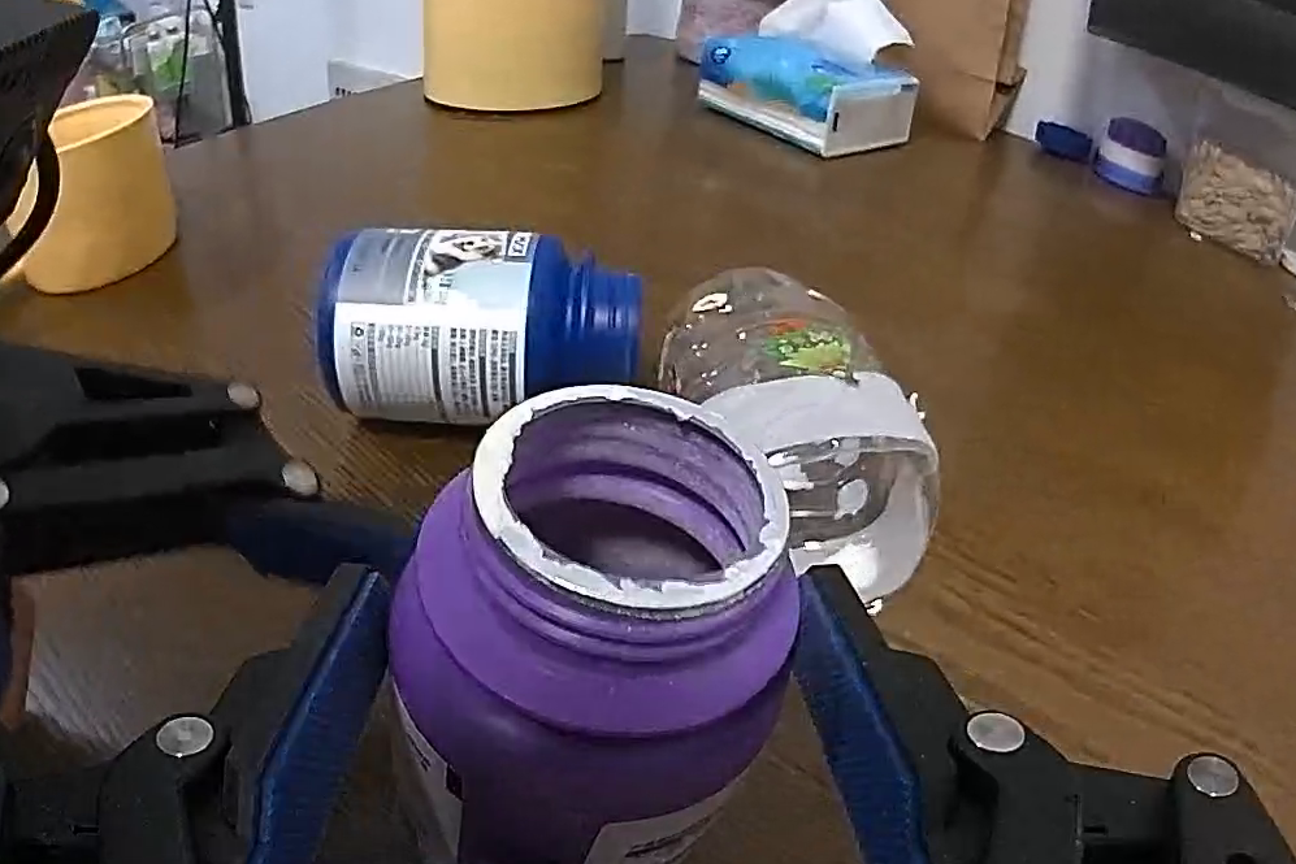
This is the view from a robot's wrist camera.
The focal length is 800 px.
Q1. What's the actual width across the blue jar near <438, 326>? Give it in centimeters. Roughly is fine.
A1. About 6cm across.

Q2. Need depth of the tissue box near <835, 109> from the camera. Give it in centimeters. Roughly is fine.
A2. I'd estimate 48cm.

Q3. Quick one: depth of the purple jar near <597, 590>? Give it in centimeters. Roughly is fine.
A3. Depth: 9cm.

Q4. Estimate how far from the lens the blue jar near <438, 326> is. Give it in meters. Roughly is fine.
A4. Close to 0.23m.

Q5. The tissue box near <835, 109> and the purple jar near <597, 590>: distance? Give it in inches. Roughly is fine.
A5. My estimate is 18in.

